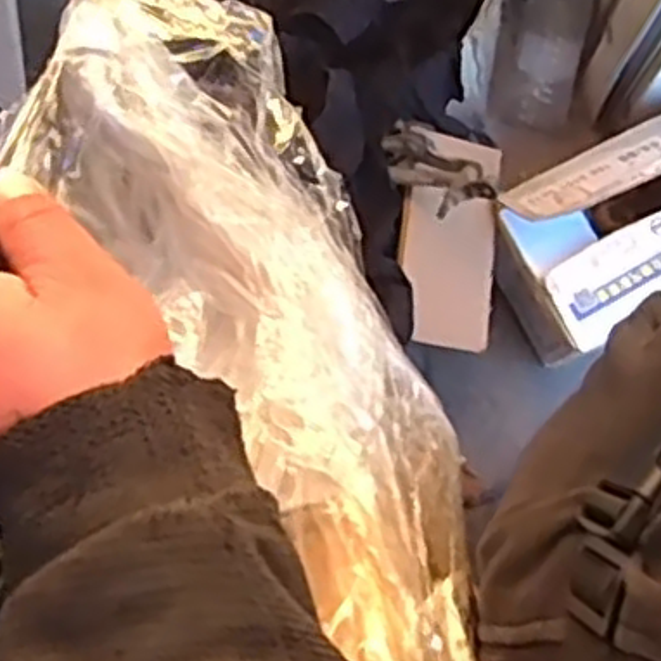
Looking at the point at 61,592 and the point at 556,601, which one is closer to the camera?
the point at 61,592

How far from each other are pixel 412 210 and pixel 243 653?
0.990 meters

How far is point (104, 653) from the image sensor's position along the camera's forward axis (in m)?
0.320

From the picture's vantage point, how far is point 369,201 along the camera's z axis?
123.7cm

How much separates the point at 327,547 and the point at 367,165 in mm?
898

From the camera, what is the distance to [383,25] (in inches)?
50.14

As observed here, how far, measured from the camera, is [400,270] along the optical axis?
1.222m

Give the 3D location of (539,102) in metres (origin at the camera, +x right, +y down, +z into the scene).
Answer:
(0.305, -0.333, 1.470)

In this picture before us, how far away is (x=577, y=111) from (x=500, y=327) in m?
0.388

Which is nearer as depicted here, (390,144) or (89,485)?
(89,485)

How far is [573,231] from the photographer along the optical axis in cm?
131.7

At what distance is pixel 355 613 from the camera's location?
1.280 ft

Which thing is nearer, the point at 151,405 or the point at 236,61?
the point at 151,405

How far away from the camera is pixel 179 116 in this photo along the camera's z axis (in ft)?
1.504

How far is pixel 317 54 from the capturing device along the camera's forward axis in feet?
4.036

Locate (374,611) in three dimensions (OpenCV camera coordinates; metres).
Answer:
(0.016, 0.100, 0.389)

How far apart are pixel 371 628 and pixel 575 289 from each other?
0.949 metres

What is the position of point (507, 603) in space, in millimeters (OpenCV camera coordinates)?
(70, 105, 421)

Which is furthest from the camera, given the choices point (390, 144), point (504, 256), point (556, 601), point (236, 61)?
point (504, 256)

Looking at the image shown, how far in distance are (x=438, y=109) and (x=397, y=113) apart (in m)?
0.078

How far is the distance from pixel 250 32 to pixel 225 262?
0.355 feet

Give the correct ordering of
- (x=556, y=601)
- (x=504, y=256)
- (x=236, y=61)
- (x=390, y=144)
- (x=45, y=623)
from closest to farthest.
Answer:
(x=45, y=623) < (x=556, y=601) < (x=236, y=61) < (x=390, y=144) < (x=504, y=256)

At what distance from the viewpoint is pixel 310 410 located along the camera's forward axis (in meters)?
0.408
